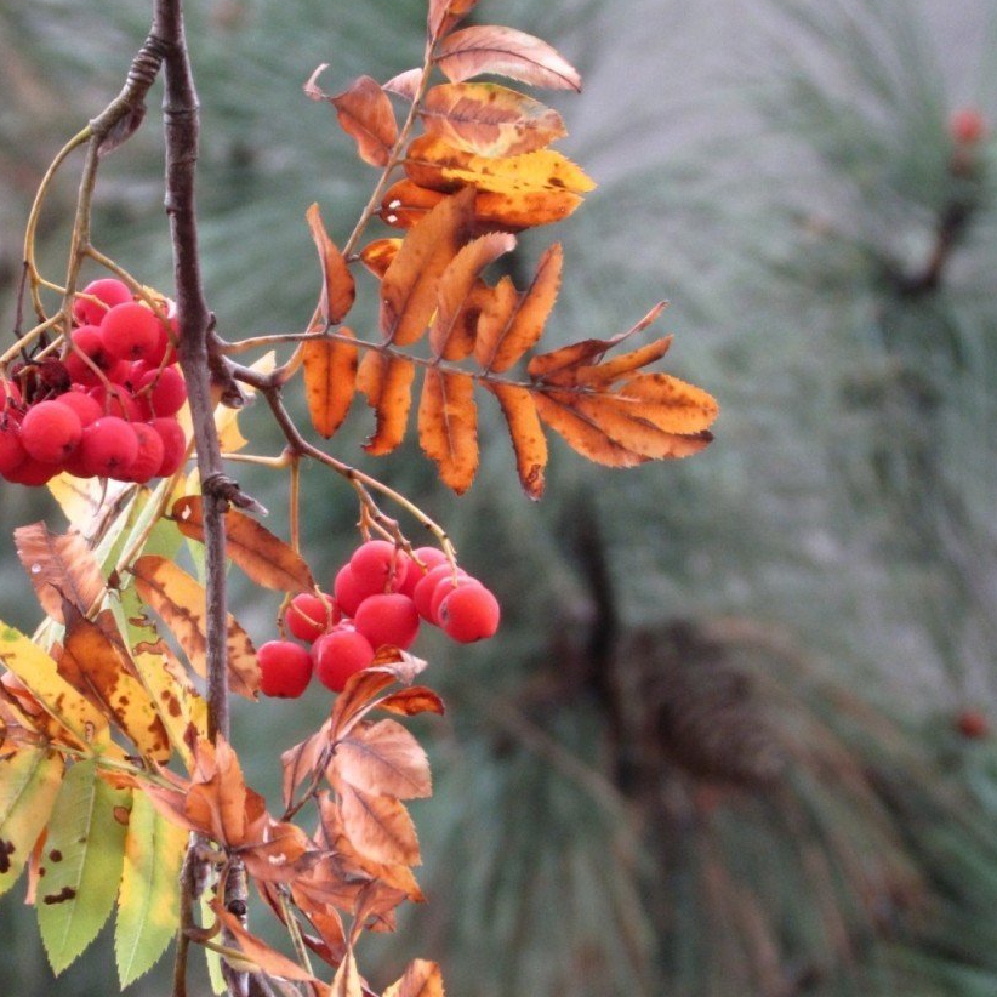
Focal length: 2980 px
[request] would the yellow leaf at column 147, row 889 be more than 20mm across
Return a boolean.
[reply] False
[request] Length of the green leaf at column 79, row 866, in mm?
[reply] I'd put the green leaf at column 79, row 866 at 32mm.
[request] the green leaf at column 79, row 866, width
(in mm)
[reply] 13mm, roughly.
[request] From where this photo was taken, how far away is the yellow leaf at column 147, row 889, in mm?
[reply] I'd say 469mm.
